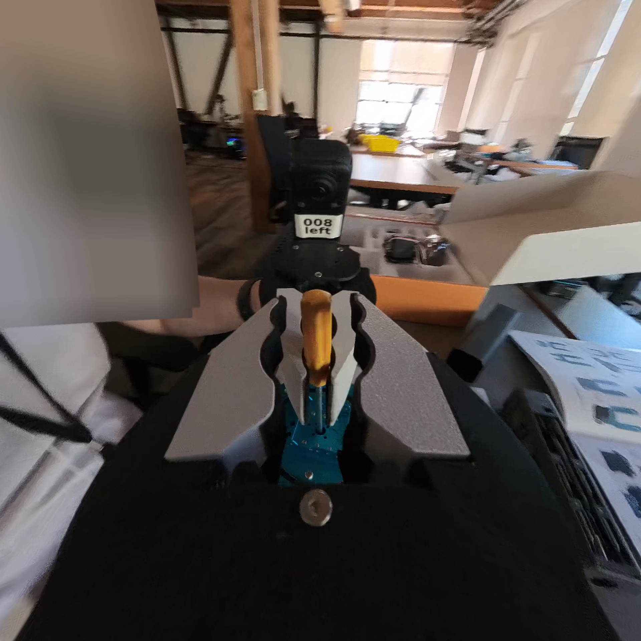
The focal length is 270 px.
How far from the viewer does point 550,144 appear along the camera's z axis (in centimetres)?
470.6

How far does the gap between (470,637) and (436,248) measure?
589mm

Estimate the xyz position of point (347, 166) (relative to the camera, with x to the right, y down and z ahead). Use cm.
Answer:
(1.8, -10.2, 17.7)

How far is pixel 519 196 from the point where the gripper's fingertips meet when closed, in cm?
72.3

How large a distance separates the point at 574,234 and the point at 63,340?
0.62m

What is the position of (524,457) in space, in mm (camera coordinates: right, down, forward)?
(47, 32, 62)

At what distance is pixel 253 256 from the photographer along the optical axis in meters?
2.34

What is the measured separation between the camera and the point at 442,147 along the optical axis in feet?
14.93

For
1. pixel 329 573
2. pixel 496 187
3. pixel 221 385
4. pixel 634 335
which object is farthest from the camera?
pixel 496 187

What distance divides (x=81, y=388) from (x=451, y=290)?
496 millimetres

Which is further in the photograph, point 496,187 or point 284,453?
point 496,187

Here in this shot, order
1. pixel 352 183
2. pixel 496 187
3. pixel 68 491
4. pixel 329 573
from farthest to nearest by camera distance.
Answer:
pixel 352 183 > pixel 496 187 > pixel 68 491 > pixel 329 573

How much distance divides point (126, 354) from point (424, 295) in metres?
0.54

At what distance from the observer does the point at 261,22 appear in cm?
190.6

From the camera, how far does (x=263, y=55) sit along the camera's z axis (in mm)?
2011

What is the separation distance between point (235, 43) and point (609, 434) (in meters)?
2.92

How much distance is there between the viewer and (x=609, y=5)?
3780mm

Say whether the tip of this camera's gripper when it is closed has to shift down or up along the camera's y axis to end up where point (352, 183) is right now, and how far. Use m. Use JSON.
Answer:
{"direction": "up", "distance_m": 0.679}

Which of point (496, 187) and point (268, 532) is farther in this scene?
point (496, 187)

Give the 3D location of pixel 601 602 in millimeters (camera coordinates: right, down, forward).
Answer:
(215, 216, 206)

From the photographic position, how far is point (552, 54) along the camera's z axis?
478.0 centimetres

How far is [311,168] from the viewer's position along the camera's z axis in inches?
6.97

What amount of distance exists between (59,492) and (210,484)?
281 mm

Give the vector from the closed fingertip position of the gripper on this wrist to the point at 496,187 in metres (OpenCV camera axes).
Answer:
(0.410, -0.295, 0.470)

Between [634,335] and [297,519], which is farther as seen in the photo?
[634,335]

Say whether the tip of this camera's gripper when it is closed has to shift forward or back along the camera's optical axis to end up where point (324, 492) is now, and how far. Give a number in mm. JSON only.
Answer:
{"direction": "back", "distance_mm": 100}

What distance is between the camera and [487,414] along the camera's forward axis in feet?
0.24
